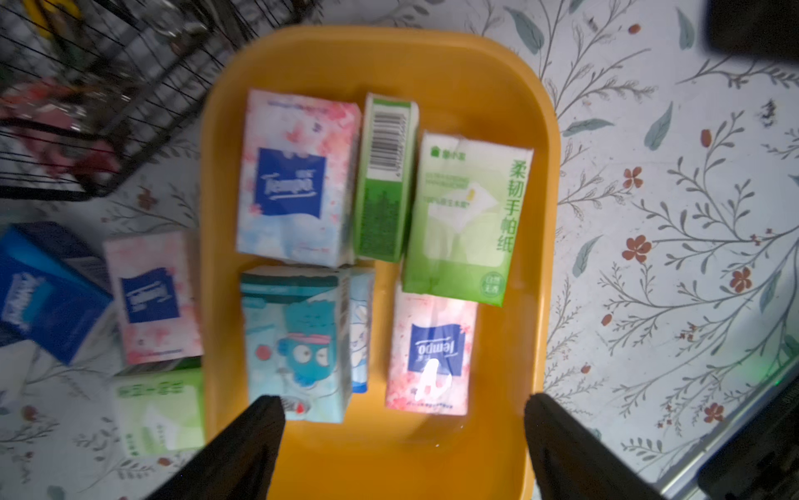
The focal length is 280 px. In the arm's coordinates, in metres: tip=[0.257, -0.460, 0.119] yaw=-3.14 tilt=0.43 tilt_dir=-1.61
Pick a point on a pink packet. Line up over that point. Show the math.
Pink packet: pixel (434, 321)
Spot straight below the gripper: (396, 335)
Error right in the image ~ 0.023 m
Error up in the image ~ 0.008 m
Image right, in the arm's axes = (cos(yaw), sin(yaw)) = (cos(-3.14), sin(-3.14)) = (-1.000, -0.002)
Image up, in the arm's axes = (-sin(yaw), cos(yaw)) = (0.002, -1.000)
Move = error right * image right + error up * image up = 0.023 * (-1.000, -0.002) + 0.008 * (0.002, -1.000) = (-0.023, -0.008) m
New position = tip + move = (0.257, -0.460) + (-0.023, -0.008) = (0.234, -0.468) m
Length of the move = sqrt((-0.023)**2 + (-0.008)**2) = 0.024 m
Already lined up (within 0.02 m)? 0.024 >= 0.02, so no
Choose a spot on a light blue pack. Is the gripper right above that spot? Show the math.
Light blue pack: pixel (295, 301)
Spot straight below the gripper: (396, 335)
Error right in the image ~ -0.048 m
Error up in the image ~ 0.026 m
Image right, in the arm's axes = (cos(yaw), sin(yaw)) = (cos(-3.14), sin(-3.14)) = (-1.000, -0.002)
Image up, in the arm's axes = (-sin(yaw), cos(yaw)) = (0.002, -1.000)
Move = error right * image right + error up * image up = -0.048 * (-1.000, -0.002) + 0.026 * (0.002, -1.000) = (0.048, -0.026) m
New position = tip + move = (0.257, -0.460) + (0.048, -0.026) = (0.305, -0.486) m
Length of the move = sqrt(0.048**2 + (-0.026)**2) = 0.055 m
Lined up (within 0.02 m)? 0.055 >= 0.02, so no
